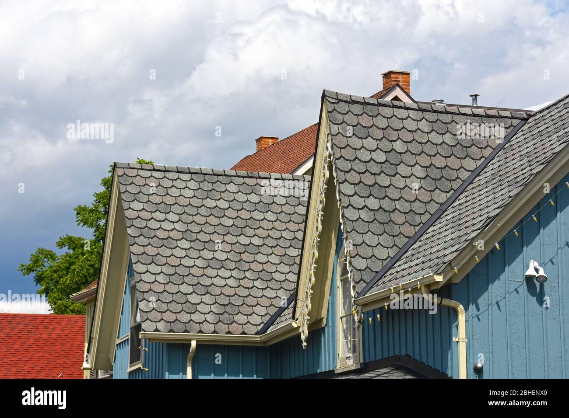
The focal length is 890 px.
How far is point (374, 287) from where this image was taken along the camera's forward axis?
11055 mm

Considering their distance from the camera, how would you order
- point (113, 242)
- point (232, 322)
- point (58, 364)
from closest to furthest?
point (232, 322) → point (113, 242) → point (58, 364)

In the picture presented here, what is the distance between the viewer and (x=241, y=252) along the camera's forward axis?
16.1 m

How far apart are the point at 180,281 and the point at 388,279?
17.7ft

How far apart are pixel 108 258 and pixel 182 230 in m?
3.35

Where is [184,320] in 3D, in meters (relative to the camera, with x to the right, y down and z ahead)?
(-1.65, 1.86, 14.74)

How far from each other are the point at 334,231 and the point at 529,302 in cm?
414

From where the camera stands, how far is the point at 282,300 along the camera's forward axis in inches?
614

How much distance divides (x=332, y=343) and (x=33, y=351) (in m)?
23.7

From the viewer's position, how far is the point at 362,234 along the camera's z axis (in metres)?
11.7

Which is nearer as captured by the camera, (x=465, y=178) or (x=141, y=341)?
(x=465, y=178)

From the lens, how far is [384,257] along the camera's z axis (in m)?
11.6

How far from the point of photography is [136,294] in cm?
1598

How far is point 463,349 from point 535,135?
13.0 ft

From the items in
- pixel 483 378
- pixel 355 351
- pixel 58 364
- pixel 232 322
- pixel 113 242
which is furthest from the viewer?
pixel 58 364

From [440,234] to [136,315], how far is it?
832 cm

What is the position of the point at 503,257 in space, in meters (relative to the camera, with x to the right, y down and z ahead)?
(2.43, 0.54, 9.87)

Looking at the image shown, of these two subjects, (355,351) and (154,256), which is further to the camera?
(154,256)

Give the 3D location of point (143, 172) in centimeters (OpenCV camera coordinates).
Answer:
(-269, -71, 1695)

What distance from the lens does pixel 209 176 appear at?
57.4 ft

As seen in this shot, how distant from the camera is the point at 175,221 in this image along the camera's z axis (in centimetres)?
1627

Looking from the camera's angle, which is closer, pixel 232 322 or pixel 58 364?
pixel 232 322

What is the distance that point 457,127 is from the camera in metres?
13.6
